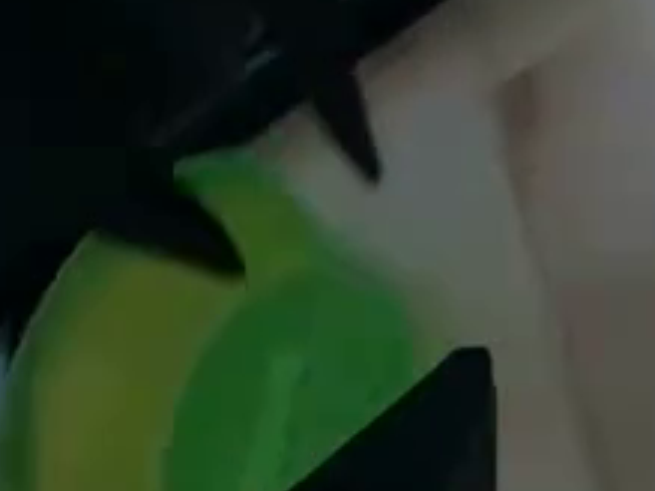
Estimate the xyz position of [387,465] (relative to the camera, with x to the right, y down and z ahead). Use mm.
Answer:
(5, 16, 74)

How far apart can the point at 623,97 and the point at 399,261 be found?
6.7 cm

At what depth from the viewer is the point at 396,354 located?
0.735 ft

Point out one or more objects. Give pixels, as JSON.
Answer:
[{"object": "small bowl", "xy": [195, 417]}]

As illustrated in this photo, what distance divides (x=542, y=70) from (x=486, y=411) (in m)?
0.153

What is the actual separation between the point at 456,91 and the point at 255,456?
10.0cm

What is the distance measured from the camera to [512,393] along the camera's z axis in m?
0.198

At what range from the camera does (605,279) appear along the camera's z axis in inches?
7.50

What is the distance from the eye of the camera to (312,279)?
242 millimetres

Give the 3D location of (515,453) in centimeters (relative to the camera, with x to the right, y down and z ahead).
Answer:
(3.8, 4.2, 19.2)

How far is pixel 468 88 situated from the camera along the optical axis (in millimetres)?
239

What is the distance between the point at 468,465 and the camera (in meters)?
0.074

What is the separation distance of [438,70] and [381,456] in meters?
0.185

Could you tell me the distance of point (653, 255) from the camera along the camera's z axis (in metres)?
0.184

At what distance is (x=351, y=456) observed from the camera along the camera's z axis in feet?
0.247
